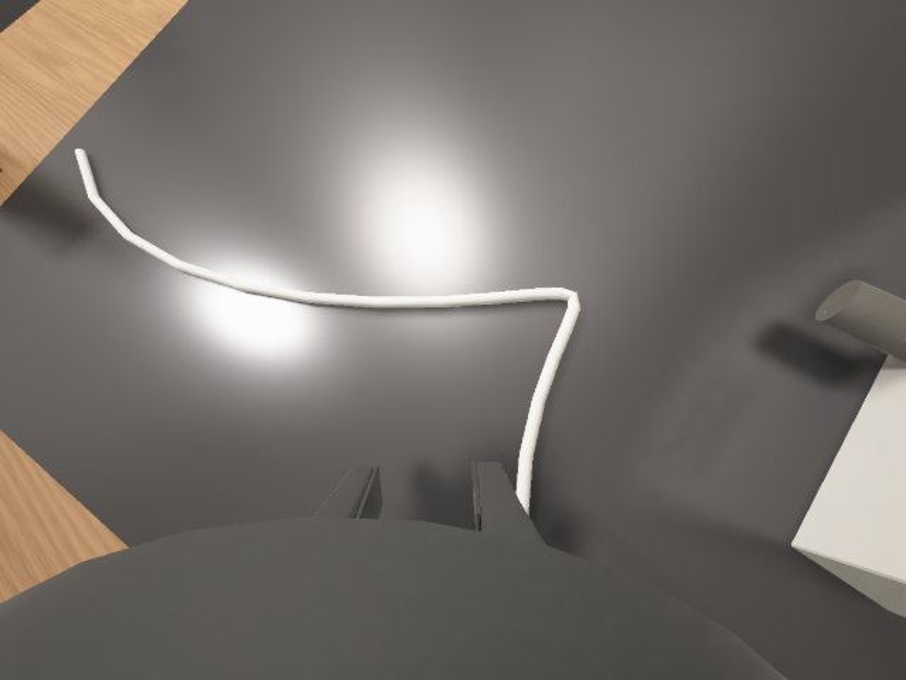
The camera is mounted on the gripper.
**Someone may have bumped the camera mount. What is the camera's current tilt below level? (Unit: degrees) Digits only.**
70

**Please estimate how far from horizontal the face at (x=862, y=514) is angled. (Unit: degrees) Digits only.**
90

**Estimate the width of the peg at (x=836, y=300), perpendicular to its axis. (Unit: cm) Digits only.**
1.4

